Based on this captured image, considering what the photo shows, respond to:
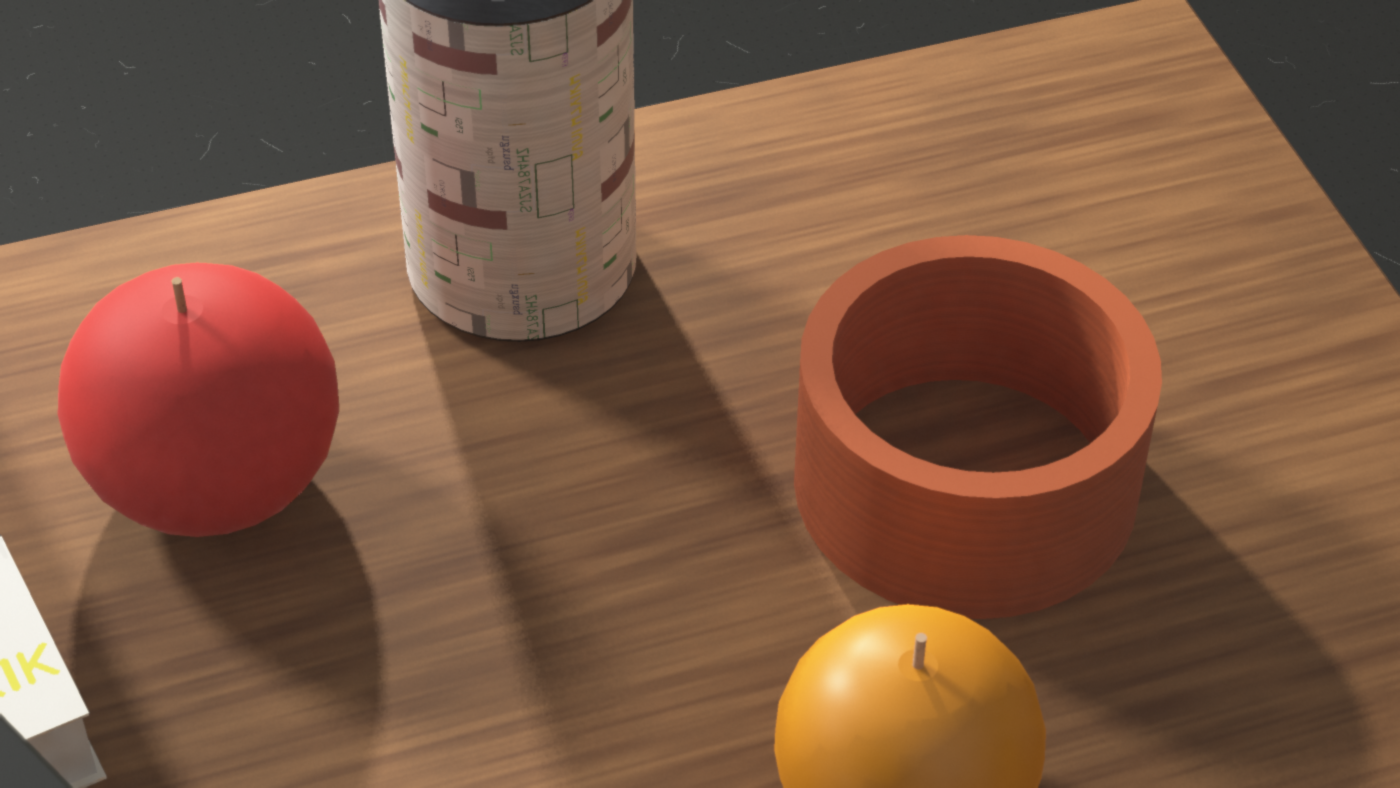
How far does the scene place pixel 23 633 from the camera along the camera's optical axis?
0.64 metres

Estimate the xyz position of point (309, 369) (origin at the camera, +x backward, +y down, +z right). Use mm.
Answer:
(-667, -6, -99)

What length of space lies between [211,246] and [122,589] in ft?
0.42

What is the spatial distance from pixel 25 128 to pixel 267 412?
1.25 metres

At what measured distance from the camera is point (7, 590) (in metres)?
0.65

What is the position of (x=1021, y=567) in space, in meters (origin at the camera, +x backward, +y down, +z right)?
(-0.664, 0.044, 0.081)

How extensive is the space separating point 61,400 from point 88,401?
15mm

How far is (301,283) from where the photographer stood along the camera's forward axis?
0.76 m

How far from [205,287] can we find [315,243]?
0.349ft

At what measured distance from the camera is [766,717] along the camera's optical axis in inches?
25.85

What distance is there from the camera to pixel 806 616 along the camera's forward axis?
0.68 metres

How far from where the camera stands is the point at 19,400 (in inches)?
28.63

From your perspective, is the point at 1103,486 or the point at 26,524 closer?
the point at 1103,486

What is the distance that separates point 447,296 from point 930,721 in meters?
0.21

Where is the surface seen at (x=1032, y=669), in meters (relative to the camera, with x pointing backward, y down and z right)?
(-0.667, 0.070, 0.084)

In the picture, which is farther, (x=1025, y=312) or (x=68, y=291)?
(x=68, y=291)

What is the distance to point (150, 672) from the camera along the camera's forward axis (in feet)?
2.18

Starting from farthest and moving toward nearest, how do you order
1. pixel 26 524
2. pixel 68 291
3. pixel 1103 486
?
pixel 68 291
pixel 26 524
pixel 1103 486

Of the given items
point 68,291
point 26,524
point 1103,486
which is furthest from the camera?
point 68,291

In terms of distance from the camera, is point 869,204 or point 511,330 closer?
point 511,330

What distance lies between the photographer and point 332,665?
66.6 cm

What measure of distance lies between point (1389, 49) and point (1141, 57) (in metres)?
1.14

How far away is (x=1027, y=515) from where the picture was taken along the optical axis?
649 millimetres
